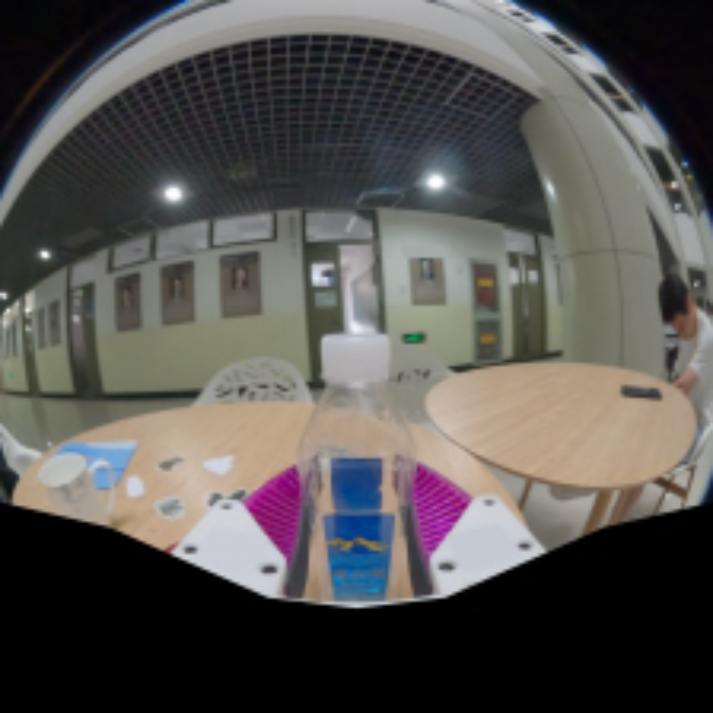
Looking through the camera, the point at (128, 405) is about 2.96 m away.
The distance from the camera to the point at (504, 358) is 4.43 m.
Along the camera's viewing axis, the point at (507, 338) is 4.39 m out.
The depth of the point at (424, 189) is 3.04 m.
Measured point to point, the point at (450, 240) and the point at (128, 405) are 5.52 m apart.
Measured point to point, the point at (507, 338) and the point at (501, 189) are 2.58 m apart.
